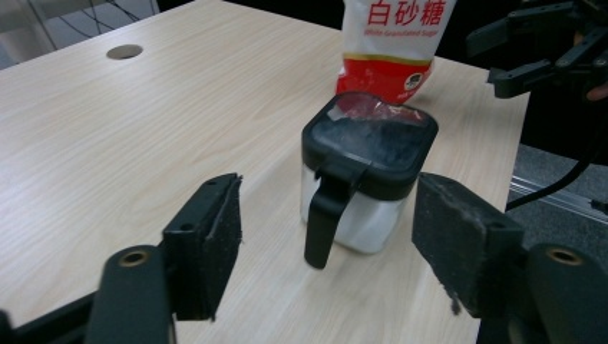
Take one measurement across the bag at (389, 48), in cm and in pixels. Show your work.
Physical span ≈ 9.5 cm
Edges: (344, 44), (434, 53)
Apparent span = √((434 - 344)² + (53 - 44)²) = 90 px
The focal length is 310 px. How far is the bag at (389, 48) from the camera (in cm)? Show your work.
Distance = focal length · physical span / apparent span = 310 · 9.5 / 90 = 32.7 cm
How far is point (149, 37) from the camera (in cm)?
47.5
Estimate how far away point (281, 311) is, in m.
0.20
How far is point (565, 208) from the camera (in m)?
1.04
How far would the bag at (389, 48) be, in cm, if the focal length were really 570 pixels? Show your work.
Distance = focal length · physical span / apparent span = 570 · 9.5 / 90 = 60.2 cm
